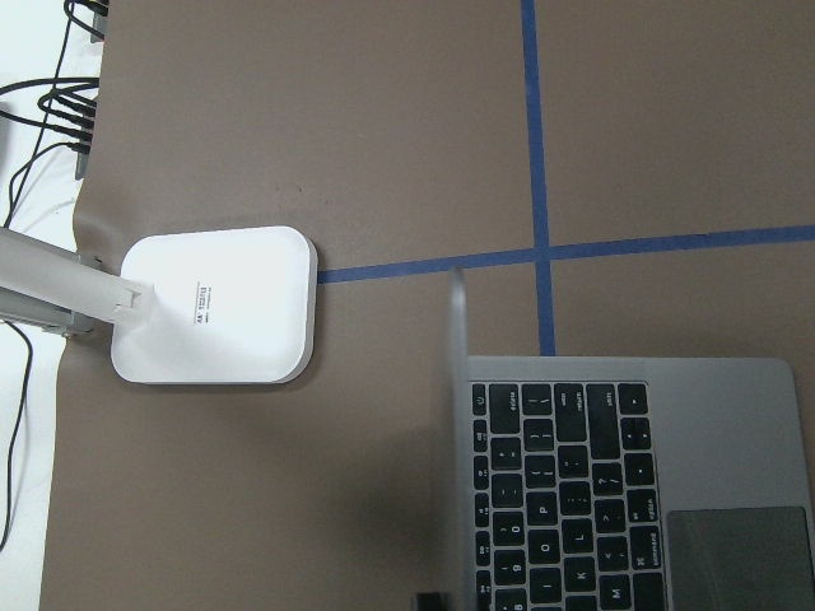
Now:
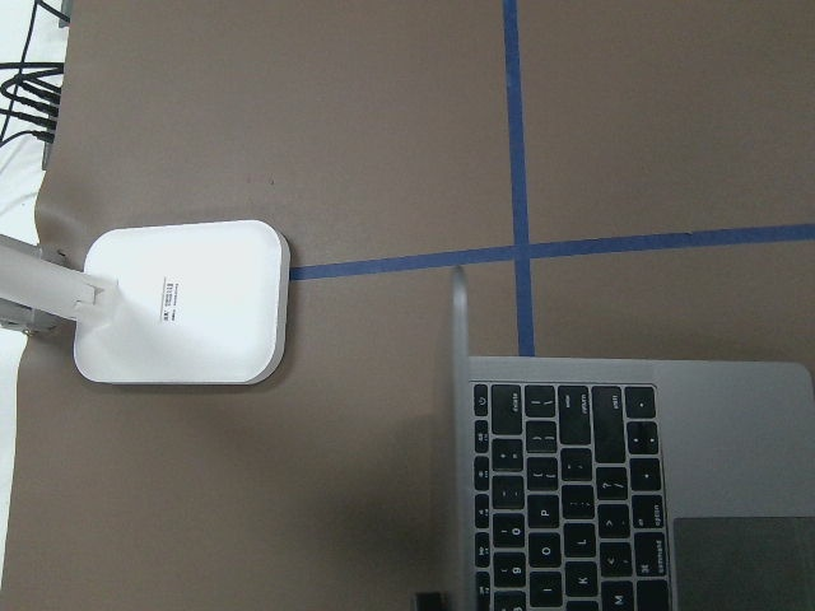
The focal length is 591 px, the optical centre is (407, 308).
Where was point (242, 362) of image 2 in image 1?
[273, 362]
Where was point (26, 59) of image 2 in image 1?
[59, 74]
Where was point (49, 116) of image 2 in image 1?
[82, 128]
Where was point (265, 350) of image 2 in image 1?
[294, 350]
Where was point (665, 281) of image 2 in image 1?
[683, 282]
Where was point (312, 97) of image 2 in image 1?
[338, 107]
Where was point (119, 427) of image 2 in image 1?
[154, 425]
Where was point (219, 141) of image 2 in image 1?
[248, 151]
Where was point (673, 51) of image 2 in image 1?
[688, 58]
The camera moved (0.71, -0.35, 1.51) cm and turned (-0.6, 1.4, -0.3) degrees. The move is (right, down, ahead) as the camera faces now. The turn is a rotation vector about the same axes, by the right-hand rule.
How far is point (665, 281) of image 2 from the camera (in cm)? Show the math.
Match in image 1: (683, 282)
Lens distortion: small
With the camera's turn undone = (683, 282) rotated by (0.6, -1.4, 0.3) degrees = (666, 278)
Shift in y = 278 - 281 = -3 px, too small to triangulate
Estimated depth ≈ 37.1 cm
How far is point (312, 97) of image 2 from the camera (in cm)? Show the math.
Match in image 1: (338, 107)
Lens distortion: small
With the camera's turn undone = (338, 107) rotated by (0.6, -1.4, 0.3) degrees = (324, 99)
Shift in x = 324 - 312 = 12 px
Pixels from centre = 324 - 407 = -83 px
Depth = (focal length * move right - pixels from centre * move ahead) / shift = (591 * 0.71 - (-83) * 1.51) / 12 = (419.61 - (-125.33)) / 12 = 544.94 / 12 = 45.4 cm
